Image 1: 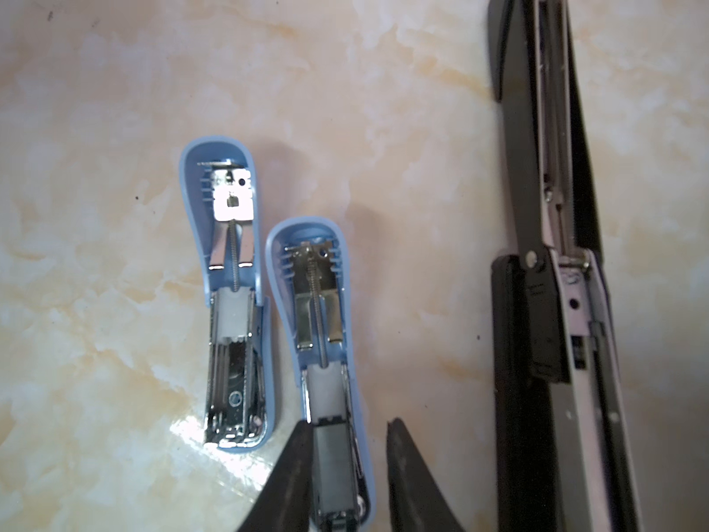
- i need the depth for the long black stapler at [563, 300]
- About 10.5 centimetres
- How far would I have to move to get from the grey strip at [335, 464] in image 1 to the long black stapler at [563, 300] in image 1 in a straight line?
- About 9.8 centimetres
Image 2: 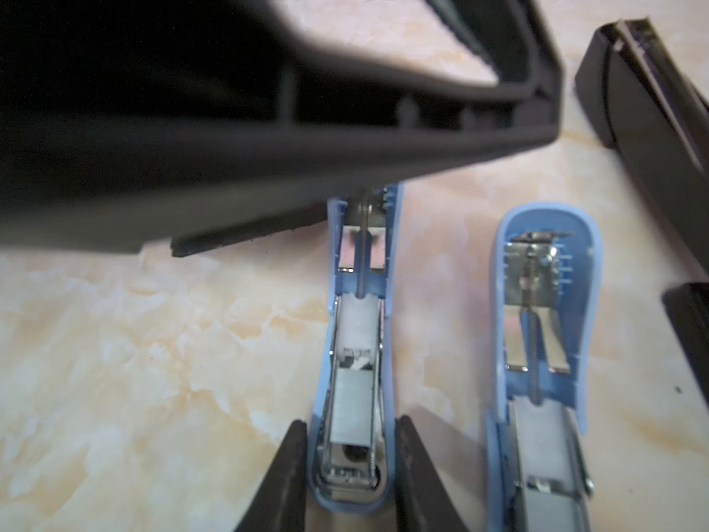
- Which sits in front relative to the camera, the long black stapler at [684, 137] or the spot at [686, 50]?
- The long black stapler at [684, 137]
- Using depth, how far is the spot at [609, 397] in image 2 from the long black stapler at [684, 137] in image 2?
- About 9.6 centimetres
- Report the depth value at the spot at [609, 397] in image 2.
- About 9.9 centimetres
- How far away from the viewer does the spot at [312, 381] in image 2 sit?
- About 11.0 centimetres
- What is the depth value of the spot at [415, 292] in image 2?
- About 12.4 centimetres
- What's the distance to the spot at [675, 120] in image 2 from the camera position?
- About 12.0 centimetres
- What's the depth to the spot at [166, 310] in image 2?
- About 13.1 centimetres
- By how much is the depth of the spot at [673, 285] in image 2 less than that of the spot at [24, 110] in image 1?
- 3.4 centimetres
